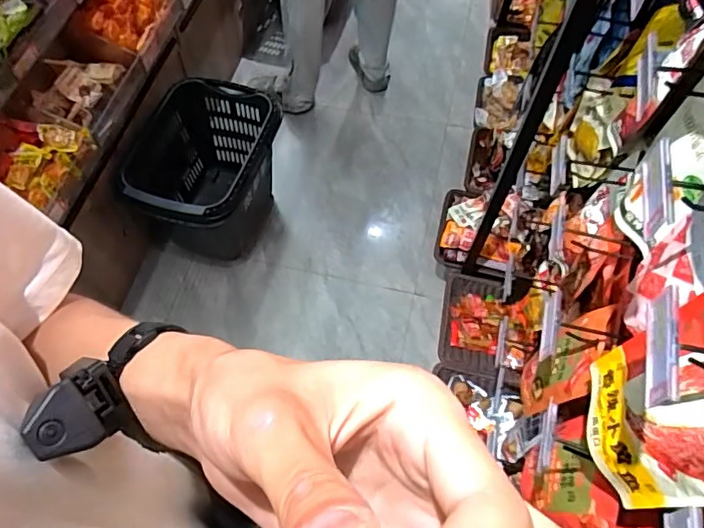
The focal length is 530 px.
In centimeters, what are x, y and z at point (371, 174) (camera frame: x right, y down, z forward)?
(6.7, -36.6, 215.2)

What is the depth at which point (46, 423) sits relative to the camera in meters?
0.220

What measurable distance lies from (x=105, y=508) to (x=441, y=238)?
1.477 metres

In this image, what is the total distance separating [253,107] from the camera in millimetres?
1741

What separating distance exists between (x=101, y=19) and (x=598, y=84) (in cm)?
129.2

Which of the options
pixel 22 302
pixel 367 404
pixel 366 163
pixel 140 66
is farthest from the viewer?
pixel 366 163

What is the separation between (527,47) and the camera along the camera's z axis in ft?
7.031

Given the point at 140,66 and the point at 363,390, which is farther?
the point at 140,66

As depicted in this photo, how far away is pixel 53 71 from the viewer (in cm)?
142.2

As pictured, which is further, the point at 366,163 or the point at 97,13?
the point at 366,163

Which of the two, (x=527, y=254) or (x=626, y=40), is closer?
(x=626, y=40)

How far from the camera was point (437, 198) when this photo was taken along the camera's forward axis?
206.1 cm

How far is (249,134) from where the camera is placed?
1.857 meters

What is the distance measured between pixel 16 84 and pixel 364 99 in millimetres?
1452

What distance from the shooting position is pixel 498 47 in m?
2.207

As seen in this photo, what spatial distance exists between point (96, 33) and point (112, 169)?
386 mm

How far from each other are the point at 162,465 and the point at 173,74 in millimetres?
1661

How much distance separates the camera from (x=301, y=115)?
222.8 centimetres

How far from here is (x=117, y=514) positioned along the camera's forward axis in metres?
0.307

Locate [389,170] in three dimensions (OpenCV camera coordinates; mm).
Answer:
(139, -381, 2167)

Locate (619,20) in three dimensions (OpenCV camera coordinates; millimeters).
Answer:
(544, -503, 1153)

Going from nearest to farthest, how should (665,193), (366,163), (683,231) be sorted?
(665,193) → (683,231) → (366,163)

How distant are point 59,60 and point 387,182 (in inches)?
48.20
